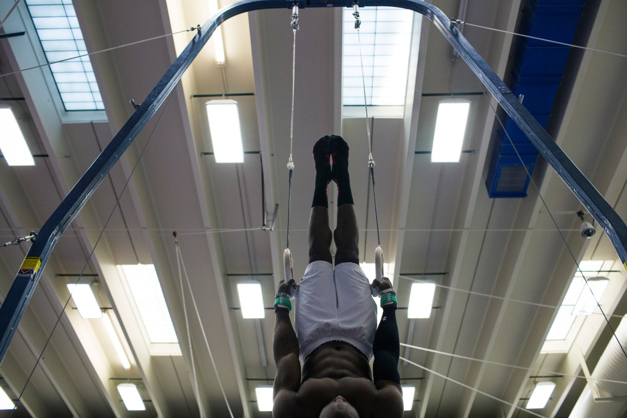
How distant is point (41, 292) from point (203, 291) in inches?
118

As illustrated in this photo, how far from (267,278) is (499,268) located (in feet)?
14.3

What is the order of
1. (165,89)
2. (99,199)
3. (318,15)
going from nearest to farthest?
(165,89), (318,15), (99,199)

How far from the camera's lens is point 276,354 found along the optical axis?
3.58 m

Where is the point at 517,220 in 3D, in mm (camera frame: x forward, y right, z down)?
(7441, 3522, 194)

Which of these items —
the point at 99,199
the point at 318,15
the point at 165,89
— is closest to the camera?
the point at 165,89

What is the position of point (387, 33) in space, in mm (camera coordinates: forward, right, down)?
(6383, 1103, -2604)

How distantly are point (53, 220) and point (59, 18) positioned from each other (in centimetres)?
485

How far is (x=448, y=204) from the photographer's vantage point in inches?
299

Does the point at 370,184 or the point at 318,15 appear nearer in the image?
the point at 318,15

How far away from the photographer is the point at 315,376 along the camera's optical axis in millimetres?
3414

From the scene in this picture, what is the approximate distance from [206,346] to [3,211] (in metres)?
4.47

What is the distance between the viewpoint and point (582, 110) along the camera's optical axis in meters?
6.45

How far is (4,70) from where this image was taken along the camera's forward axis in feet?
20.7

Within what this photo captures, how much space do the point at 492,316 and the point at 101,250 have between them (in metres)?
7.34

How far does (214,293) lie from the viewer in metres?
8.16

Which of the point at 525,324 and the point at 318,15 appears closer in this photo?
the point at 318,15

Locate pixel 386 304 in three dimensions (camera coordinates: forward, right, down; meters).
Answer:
(3.66, 0.62, 0.81)

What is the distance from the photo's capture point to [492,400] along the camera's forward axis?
9977 mm

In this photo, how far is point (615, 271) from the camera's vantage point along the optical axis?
25.3 feet

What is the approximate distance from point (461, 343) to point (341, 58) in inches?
253

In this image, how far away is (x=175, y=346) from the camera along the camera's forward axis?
9250 mm
